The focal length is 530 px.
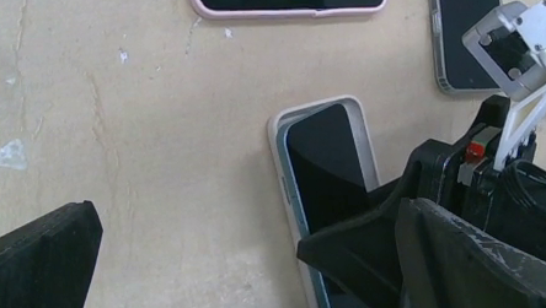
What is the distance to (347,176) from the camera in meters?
0.373

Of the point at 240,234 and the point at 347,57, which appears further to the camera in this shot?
the point at 347,57

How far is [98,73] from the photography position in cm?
31.2

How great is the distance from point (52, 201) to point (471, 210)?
224 millimetres

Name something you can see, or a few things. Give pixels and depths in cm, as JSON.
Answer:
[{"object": "phone", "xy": [324, 166], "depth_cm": 36.6}]

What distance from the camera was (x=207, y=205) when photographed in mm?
341

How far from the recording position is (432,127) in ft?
1.383

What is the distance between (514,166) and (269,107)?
0.545 feet

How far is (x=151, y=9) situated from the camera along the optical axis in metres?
0.326

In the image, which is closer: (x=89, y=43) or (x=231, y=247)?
(x=89, y=43)

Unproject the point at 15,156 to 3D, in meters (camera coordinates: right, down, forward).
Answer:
(-0.143, 0.001, 0.293)

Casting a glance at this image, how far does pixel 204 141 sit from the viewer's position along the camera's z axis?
34.0 cm

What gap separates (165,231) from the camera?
0.330 metres

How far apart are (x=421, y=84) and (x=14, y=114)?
292 millimetres

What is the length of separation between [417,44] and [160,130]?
21.7 cm

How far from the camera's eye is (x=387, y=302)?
28.1 cm

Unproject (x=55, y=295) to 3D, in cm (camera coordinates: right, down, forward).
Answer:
(-4.9, 3.2, 12.2)

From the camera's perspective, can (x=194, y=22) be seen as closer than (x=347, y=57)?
Yes
